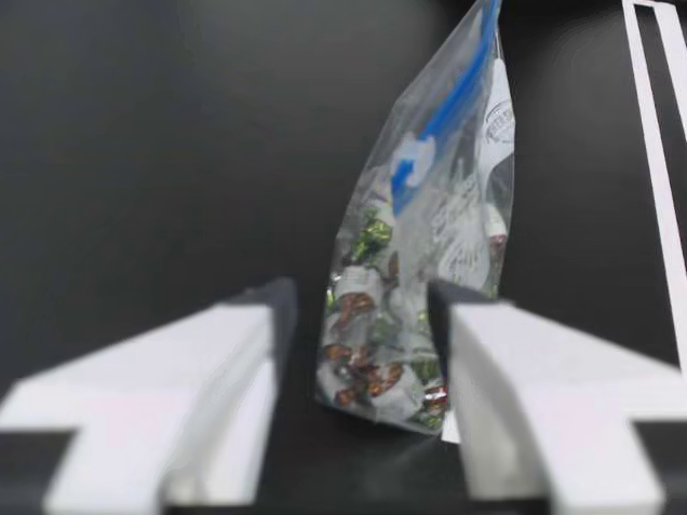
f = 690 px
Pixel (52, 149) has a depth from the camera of 16 inches.
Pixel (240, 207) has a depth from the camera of 15 inches.
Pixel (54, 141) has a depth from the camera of 16 inches.
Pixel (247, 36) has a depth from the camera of 19 inches.
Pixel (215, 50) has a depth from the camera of 19 inches.
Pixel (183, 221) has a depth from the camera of 15 inches.
